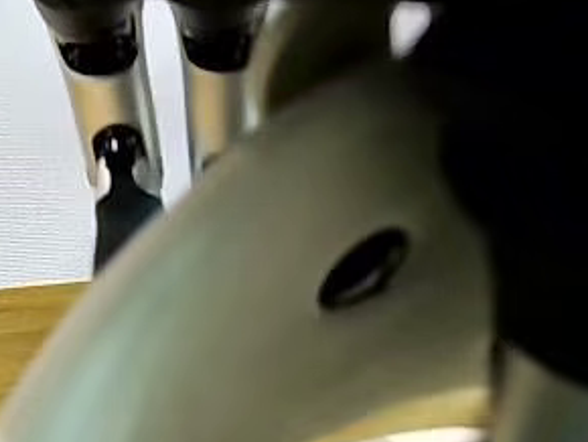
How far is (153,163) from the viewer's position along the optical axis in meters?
0.137

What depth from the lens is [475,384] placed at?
9.6 centimetres

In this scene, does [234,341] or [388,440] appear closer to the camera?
[234,341]

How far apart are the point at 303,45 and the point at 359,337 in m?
0.037

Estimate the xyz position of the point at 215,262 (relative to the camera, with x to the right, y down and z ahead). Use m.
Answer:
(-0.008, 0.005, 0.068)

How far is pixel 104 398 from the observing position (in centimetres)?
6.7

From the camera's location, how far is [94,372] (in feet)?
0.216

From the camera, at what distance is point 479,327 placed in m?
0.086

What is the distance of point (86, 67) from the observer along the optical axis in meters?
0.139

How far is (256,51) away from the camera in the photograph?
0.067 m

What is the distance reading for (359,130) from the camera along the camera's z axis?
0.066 meters

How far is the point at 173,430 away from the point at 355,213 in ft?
0.109

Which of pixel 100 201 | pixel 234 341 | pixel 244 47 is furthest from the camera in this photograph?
pixel 100 201

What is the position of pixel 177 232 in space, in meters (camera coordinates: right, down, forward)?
(-0.012, 0.001, 0.067)

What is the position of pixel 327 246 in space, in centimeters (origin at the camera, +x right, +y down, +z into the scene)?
(0.4, 0.3, 7.2)

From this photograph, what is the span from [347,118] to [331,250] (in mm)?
15

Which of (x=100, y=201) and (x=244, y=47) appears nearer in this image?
(x=244, y=47)

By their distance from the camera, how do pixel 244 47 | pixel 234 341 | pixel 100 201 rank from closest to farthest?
pixel 234 341, pixel 244 47, pixel 100 201

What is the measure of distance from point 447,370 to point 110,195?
7.8 cm

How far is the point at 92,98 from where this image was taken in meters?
0.142

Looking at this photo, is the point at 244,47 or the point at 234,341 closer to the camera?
the point at 234,341

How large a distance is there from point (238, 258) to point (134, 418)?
2.1 centimetres
